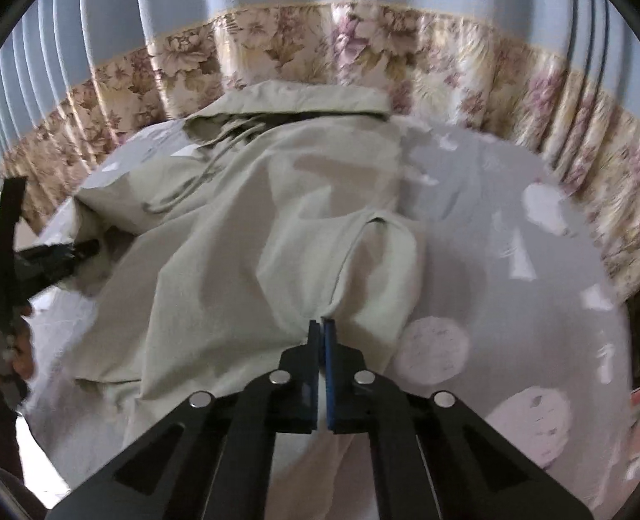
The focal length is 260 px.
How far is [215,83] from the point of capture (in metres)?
0.532

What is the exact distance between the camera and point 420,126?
40.3cm

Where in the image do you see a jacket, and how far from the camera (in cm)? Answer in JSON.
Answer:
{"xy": [245, 244], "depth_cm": 14.9}

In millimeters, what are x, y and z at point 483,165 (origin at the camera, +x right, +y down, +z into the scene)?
(256, -148, 325)

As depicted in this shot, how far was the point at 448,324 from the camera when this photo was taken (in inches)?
7.21

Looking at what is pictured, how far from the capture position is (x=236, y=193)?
16.0 cm

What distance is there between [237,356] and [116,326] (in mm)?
125

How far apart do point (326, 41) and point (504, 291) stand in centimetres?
58.5

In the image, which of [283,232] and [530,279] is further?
[530,279]

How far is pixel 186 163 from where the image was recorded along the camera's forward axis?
0.292 m

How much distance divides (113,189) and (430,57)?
624 millimetres

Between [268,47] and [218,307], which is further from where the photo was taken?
[268,47]

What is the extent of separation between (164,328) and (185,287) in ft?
0.089

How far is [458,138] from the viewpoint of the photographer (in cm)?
38.1

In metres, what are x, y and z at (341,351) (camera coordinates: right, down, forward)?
(0.008, 0.035, 0.094)

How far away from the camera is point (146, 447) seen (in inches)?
1.62

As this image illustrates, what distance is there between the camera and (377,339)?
0.117 metres

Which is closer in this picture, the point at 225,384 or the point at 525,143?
the point at 225,384
